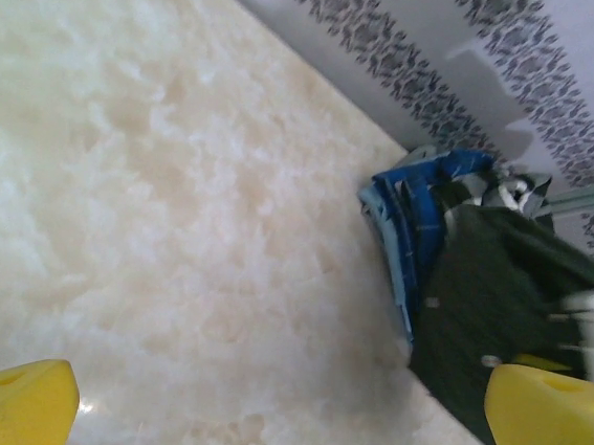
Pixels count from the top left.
Prompt: Are the camera and the blue garment located at (421,204) separated by more than 20 centimetres? Yes or no?
Response: Yes

Prompt: For this image, determine the depth of the dark charcoal shirt located at (495,292).
Response: 33.3 centimetres

Prompt: Which is the more distant of pixel (477,304) and pixel (358,337)?
Response: Pixel (358,337)

